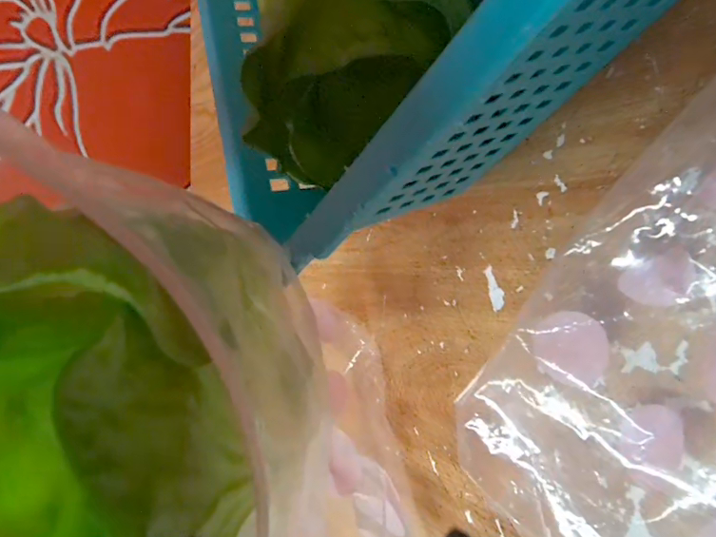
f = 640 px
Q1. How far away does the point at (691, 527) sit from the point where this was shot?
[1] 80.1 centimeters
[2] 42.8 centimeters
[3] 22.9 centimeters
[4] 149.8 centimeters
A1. 3

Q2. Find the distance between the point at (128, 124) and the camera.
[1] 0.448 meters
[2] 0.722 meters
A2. 2

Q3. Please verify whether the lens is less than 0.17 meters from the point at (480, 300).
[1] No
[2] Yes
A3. 1

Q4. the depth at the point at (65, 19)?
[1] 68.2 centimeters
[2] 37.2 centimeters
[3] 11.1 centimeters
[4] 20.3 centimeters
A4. 1

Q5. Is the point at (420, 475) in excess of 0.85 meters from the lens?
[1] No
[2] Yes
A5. 1

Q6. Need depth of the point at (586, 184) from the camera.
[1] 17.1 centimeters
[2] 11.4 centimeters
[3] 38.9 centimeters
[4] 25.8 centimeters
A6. 4

